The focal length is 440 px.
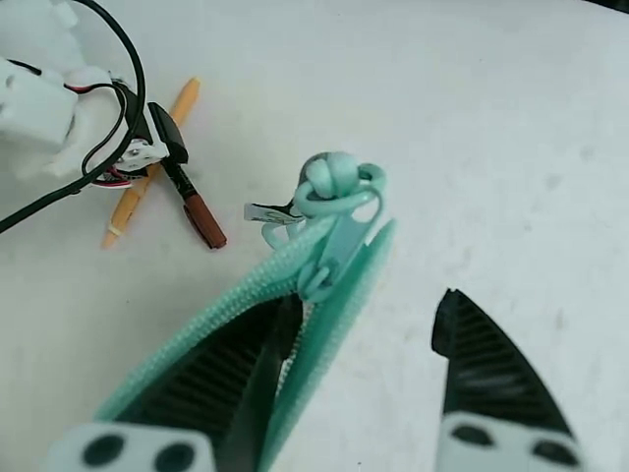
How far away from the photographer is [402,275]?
1.000 feet

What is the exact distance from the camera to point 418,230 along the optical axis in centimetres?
31.1

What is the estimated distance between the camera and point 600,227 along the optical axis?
1.021 ft

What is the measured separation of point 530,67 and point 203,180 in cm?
25.7

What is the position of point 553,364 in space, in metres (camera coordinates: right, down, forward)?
(0.153, 0.085, 0.294)

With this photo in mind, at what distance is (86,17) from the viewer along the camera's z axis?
34.4 centimetres

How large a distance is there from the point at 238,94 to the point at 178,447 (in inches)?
11.65

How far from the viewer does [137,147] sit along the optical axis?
10.36 inches

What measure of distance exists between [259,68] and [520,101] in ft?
0.64

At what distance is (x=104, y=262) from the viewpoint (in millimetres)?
307

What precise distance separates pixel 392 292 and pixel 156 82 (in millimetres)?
232

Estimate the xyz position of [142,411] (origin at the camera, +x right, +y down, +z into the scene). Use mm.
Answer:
(-33, 32, 82)

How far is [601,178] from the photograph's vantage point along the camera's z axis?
0.32 m

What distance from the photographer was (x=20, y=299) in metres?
0.30

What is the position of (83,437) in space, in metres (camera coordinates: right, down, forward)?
(-0.040, 0.033, 0.073)

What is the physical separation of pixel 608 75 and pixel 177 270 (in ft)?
1.14

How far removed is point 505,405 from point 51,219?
1.060ft

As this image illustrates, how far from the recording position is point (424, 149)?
1.056ft
